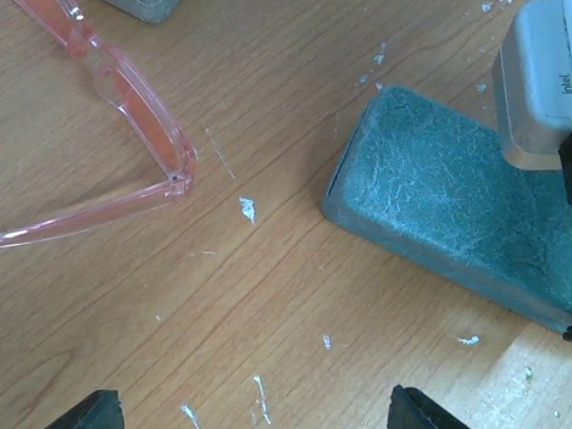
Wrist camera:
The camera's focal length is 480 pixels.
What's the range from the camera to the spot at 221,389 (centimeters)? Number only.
20
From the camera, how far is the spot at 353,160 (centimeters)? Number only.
21
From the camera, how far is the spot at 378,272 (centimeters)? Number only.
23
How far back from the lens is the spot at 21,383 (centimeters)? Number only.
18
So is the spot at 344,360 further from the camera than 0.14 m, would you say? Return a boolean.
True
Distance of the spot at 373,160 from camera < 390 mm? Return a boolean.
True
